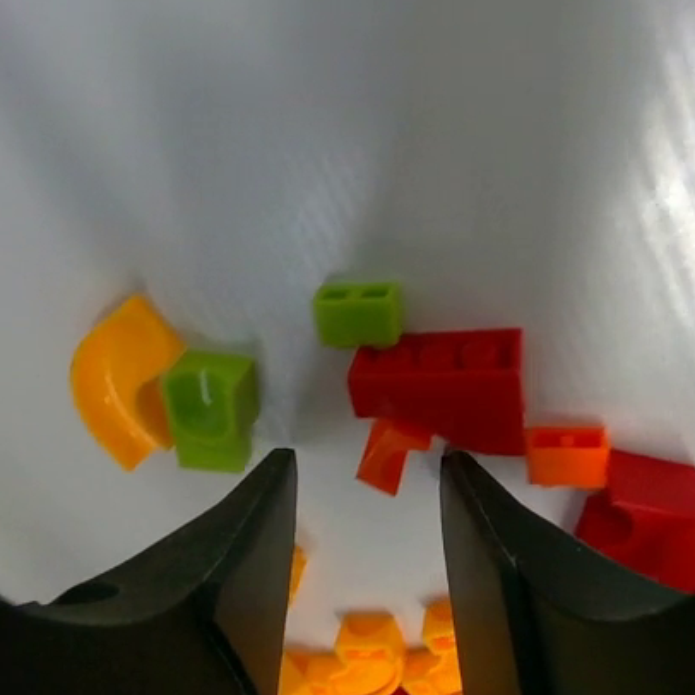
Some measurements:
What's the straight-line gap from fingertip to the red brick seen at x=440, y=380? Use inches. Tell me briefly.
1.3 in.
